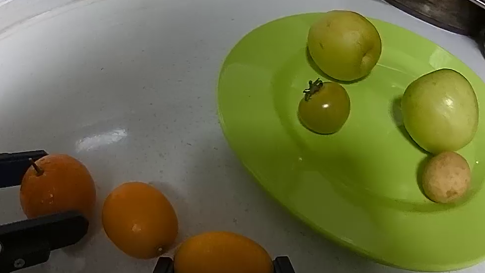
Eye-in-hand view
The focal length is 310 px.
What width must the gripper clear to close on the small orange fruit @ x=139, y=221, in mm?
34 mm
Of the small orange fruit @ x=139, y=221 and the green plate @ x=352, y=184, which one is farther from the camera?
the green plate
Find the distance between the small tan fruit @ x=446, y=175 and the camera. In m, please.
0.121 m
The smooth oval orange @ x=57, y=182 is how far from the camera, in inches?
4.8 in
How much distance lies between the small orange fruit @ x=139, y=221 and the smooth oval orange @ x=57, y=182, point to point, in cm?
4.4 cm
